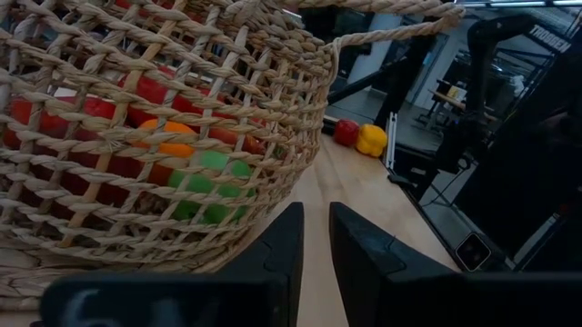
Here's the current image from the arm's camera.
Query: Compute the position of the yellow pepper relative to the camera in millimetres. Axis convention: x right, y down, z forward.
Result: (187, -68, 691)
